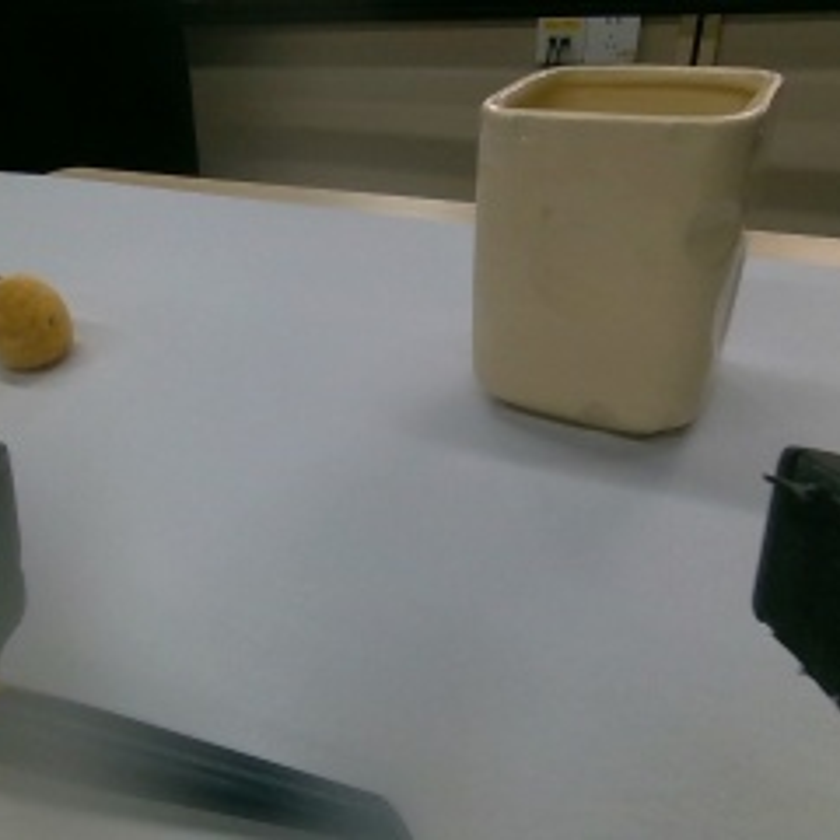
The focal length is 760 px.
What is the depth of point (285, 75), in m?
1.627
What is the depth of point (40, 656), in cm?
20.8
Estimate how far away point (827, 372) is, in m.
0.292
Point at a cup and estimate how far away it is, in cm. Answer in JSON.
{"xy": [614, 145], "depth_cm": 21.6}
